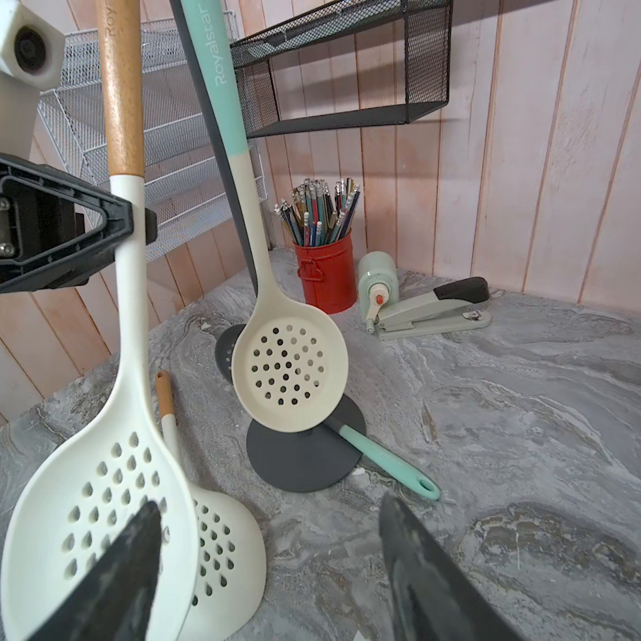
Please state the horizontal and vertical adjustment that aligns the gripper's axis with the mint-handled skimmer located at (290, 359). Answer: right by 11 mm, then down by 86 mm
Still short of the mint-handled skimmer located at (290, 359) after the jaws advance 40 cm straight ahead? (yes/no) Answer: no
